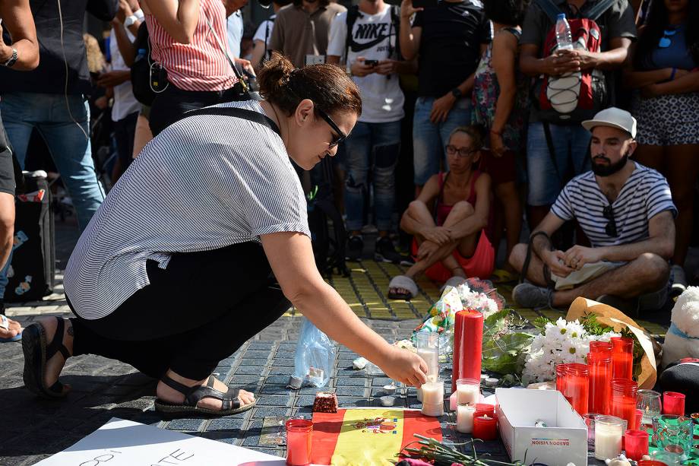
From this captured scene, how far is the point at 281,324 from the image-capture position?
15.8 feet

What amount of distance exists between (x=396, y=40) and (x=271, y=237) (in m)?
4.32

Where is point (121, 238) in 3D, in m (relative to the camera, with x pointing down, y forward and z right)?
(0.02, 3.01, -0.86)

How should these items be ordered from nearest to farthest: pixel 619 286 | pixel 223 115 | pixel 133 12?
pixel 223 115, pixel 619 286, pixel 133 12

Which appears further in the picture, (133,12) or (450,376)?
(133,12)

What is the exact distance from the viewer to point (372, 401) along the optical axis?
137 inches

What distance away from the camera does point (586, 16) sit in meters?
5.73

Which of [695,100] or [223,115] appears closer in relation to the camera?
[223,115]

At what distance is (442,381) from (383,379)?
1.54ft

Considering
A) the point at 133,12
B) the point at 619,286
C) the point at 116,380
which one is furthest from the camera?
the point at 133,12

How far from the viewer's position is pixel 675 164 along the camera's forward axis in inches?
227

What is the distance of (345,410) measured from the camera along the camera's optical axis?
3295mm

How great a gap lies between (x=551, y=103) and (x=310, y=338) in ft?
9.68

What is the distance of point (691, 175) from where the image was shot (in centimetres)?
575

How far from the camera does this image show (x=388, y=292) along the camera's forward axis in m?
5.64

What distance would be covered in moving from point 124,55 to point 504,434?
4651mm

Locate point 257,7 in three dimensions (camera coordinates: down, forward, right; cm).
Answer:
(-408, 1445, -166)

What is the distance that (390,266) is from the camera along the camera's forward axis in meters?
6.71

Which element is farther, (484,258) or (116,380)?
(484,258)

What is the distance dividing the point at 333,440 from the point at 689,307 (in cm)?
171

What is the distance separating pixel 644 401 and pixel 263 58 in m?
5.75

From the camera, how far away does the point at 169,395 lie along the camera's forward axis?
3277 mm

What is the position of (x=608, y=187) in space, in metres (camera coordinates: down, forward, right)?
(-0.30, 5.32, 1.73)
